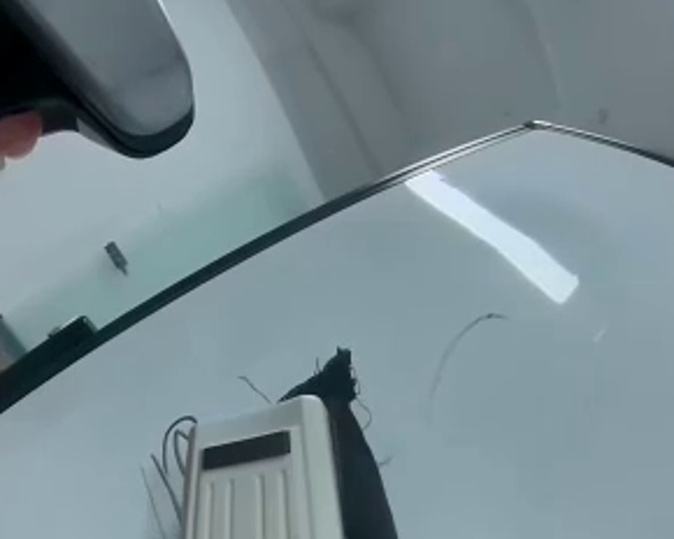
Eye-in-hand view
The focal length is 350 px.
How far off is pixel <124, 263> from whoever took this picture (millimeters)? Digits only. 1938
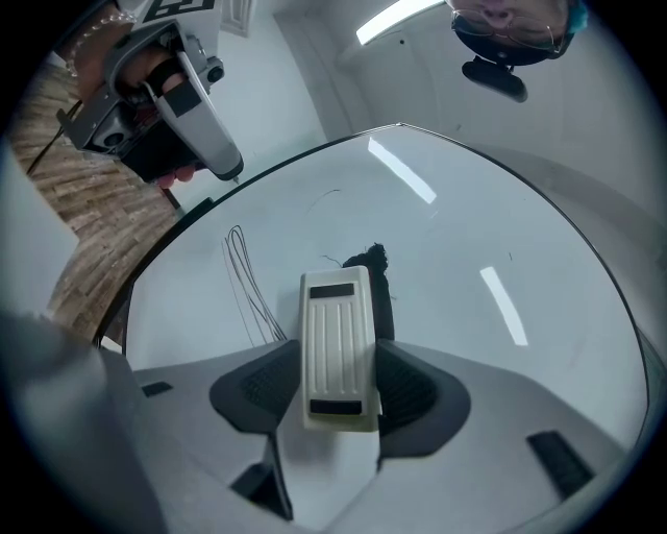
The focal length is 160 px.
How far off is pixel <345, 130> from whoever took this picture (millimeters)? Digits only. 2047
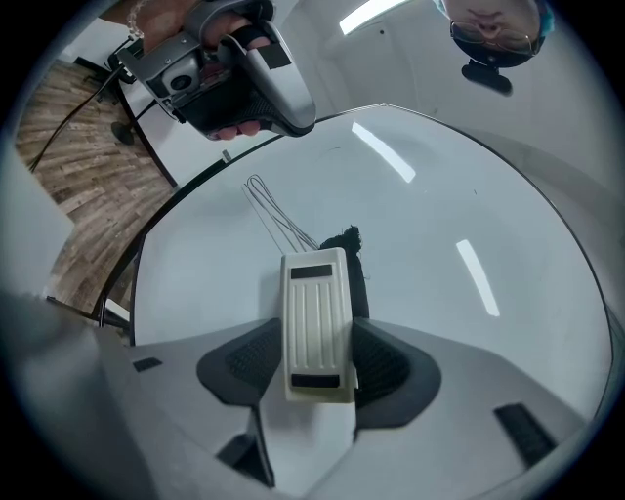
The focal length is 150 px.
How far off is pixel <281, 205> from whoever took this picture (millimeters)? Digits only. 192
